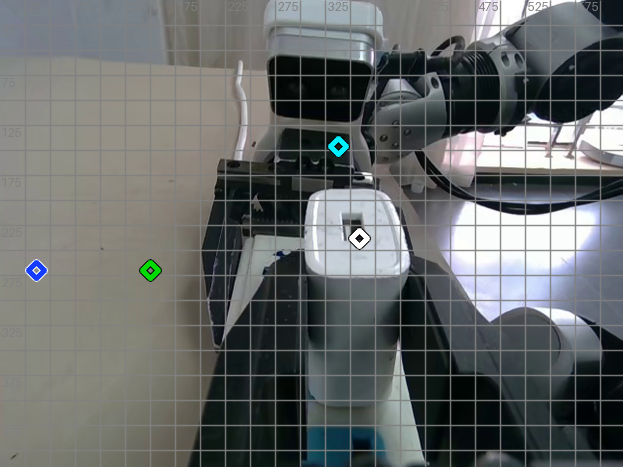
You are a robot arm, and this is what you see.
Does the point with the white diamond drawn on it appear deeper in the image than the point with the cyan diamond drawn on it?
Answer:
No
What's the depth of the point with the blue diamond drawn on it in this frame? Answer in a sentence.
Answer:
The point with the blue diamond drawn on it appears at a camera distance of 7.9 inches.
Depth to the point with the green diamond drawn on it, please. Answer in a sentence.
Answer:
The distance from the camera to the point with the green diamond drawn on it comes out to 8.1 inches.
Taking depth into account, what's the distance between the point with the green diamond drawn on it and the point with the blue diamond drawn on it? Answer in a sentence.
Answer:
The vector from the point with the green diamond drawn on it to the point with the blue diamond drawn on it has a length of 2.3 inches.
